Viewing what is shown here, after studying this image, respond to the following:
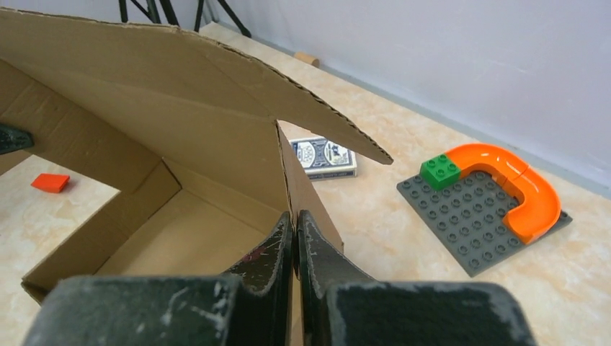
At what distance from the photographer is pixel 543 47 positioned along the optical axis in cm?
32.5

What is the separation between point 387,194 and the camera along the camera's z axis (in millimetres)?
381

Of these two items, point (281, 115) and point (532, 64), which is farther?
point (532, 64)

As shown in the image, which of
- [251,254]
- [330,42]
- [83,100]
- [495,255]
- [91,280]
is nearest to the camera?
[91,280]

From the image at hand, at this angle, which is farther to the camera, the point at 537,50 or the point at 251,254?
the point at 537,50

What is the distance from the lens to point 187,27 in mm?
786

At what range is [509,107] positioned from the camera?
0.391 metres

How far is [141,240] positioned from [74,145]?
0.135 metres

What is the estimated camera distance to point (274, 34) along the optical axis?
2.207 feet

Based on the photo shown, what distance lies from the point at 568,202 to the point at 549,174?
3.8 cm

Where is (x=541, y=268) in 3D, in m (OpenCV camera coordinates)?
(0.232, 0.092, 0.302)

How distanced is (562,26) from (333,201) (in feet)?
0.966

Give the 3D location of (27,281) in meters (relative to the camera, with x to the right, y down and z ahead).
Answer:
(-0.269, 0.103, 0.298)

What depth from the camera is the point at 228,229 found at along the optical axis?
369 millimetres

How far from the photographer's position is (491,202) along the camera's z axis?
1.128 ft

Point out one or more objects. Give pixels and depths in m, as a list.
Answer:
- green brick (442, 172): 0.356 m
- grey studded plate (461, 217): 0.339 m

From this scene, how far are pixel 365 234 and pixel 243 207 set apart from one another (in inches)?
5.55

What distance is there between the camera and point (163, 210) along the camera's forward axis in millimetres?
389
